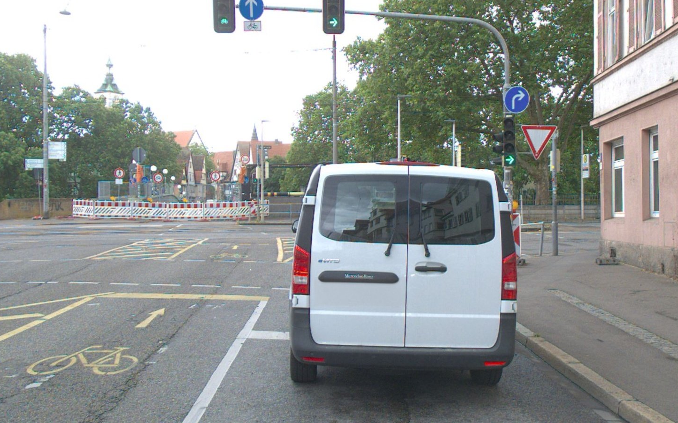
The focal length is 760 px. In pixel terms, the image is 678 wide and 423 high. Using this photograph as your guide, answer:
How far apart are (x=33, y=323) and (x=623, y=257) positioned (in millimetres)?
13094

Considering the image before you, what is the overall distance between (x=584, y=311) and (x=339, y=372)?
5879 millimetres

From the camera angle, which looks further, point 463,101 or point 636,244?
point 463,101

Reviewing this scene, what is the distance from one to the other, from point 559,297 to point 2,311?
8.25 metres

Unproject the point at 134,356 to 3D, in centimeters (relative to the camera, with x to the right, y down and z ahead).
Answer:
(-206, 139, 773)

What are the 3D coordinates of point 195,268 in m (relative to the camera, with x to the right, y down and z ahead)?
(-3.03, 1.14, 16.20)

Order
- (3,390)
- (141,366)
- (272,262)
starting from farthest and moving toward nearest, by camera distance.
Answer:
1. (272,262)
2. (141,366)
3. (3,390)

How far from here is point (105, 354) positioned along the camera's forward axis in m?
7.80

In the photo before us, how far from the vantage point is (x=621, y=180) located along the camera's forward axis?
18734 mm

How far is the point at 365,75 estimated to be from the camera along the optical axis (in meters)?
44.4

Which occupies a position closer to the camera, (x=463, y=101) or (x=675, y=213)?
(x=675, y=213)

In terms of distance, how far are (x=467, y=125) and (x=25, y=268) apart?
36487 mm

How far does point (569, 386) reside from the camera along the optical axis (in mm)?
6591

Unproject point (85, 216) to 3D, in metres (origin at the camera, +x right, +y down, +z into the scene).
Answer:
(-15.22, 0.31, 46.24)

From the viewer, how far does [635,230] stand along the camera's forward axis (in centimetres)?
1659

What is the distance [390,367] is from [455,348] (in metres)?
0.53

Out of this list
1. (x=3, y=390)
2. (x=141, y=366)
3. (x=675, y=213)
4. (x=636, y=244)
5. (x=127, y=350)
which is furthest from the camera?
(x=636, y=244)

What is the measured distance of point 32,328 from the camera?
9.15 meters

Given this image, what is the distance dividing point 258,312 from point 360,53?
36.9 meters

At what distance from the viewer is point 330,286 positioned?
5808mm

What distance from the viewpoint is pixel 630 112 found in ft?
55.0

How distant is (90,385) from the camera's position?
21.1 ft

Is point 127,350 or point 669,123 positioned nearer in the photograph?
point 127,350
